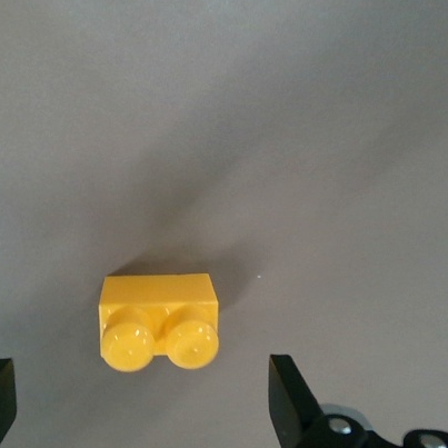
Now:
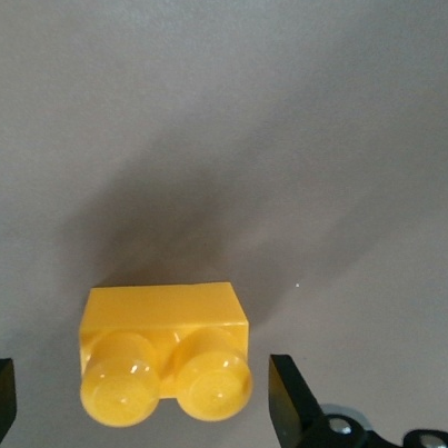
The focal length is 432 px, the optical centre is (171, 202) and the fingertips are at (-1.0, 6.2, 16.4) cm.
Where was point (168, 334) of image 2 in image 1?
[161, 309]
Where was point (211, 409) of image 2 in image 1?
[190, 360]
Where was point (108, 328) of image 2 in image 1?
[118, 305]
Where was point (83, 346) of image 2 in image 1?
[101, 316]
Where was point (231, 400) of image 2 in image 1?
[204, 354]
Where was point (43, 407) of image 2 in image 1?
[68, 365]
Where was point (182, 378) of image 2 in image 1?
[170, 339]
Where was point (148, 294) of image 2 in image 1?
[147, 281]
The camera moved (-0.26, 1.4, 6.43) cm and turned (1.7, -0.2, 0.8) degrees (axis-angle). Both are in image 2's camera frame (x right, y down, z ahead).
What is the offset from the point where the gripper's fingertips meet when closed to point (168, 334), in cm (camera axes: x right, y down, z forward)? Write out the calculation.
Same point in image 1: (161, 309)
Lens distortion: small
Corrected for the turn = (161, 309) rotated by (-1.7, 0.2, -0.8) degrees = (164, 323)
Shift in y = 323 - 334 = -11 px
Pixels from centre = 323 - 202 = 121 px
Depth = (focal length * move down - pixels from centre * move ahead) / shift = (432 * 1.4 - 121 * 6.43) / (-11) = (604.8 - 778.03) / (-11) = -173.23 / (-11) = 15.7 cm
Right of the camera = (x - centre x) * depth / focal length = (168 - 171) * 15.7 / 432 = -0.1 cm
Down from the camera = (y - centre y) * depth / focal length = (334 - 202) * 15.7 / 432 = 4.8 cm
From the fingertips = (right, down, depth) - fingertips = (-0.1, 4.8, 15.7) - (-1.0, 6.2, 16.4) = (0.9, -1.4, -0.7) cm
Between the fingers? maybe
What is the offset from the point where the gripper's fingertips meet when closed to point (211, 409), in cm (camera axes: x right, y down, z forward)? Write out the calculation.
Same point in image 1: (190, 360)
Lens distortion: small
Corrected for the turn = (190, 360) rotated by (-1.7, 0.2, -0.8) degrees = (194, 374)
Shift in y = 374 - 409 = -35 px
Pixels from centre = 374 - 202 = 172 px
Depth = (focal length * move down - pixels from centre * move ahead) / shift = (432 * 1.4 - 172 * 6.43) / (-35) = (604.8 - 1105.96) / (-35) = -501.16 / (-35) = 14.3 cm
Right of the camera = (x - centre x) * depth / focal length = (211 - 171) * 14.3 / 432 = 1.3 cm
Down from the camera = (y - centre y) * depth / focal length = (409 - 202) * 14.3 / 432 = 6.9 cm
From the fingertips = (right, down, depth) - fingertips = (1.3, 6.9, 14.3) - (-1.0, 6.2, 16.4) = (2.3, 0.7, -2.1) cm
Between the fingers? maybe
